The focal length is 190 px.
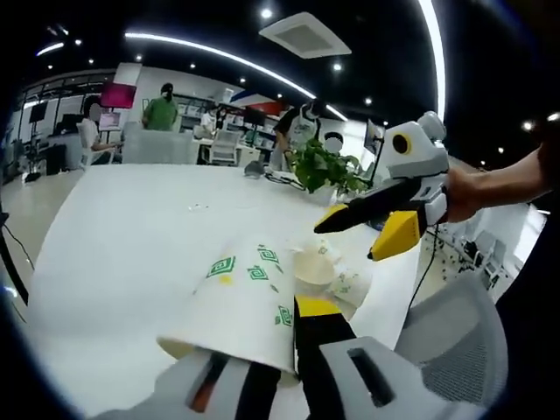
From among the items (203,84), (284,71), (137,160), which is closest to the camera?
(137,160)

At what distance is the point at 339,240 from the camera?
58.9 centimetres

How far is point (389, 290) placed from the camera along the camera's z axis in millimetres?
377

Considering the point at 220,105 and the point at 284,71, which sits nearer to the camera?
the point at 284,71

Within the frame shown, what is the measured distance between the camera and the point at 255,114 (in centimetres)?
399.6

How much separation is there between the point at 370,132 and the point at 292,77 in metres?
3.051

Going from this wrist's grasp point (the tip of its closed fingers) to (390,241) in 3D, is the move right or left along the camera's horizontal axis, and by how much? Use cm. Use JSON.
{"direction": "right", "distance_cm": 8.0}

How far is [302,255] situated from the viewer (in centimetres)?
27.0

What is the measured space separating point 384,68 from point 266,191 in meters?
3.469

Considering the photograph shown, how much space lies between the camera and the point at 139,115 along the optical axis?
3.150 meters

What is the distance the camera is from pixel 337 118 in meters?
5.808

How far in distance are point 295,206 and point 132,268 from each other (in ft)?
2.130

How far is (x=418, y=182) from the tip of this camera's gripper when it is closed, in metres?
0.195

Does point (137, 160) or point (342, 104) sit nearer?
point (137, 160)

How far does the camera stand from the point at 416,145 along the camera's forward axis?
0.522 feet

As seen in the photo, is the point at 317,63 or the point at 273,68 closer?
the point at 317,63

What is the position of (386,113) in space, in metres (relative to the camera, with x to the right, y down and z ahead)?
(2.941, -2.789, 4.208)

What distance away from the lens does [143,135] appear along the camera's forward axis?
29.77 inches

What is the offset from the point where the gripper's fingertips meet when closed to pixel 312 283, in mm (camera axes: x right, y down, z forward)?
(38, 42, 94)

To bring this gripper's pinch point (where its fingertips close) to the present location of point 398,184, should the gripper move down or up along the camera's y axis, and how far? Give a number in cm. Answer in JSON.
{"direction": "up", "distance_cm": 8.3}

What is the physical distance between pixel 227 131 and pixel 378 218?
318.9 cm

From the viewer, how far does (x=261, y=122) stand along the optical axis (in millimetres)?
4151

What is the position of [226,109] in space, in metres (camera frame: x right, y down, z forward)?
(-1.778, -3.076, 4.887)

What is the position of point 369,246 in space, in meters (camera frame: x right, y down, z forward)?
(0.305, 0.129, 0.602)

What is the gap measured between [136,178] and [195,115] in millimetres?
4870

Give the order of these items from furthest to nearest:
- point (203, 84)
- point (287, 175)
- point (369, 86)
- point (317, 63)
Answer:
point (203, 84)
point (369, 86)
point (317, 63)
point (287, 175)

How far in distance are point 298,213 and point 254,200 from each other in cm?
18.0
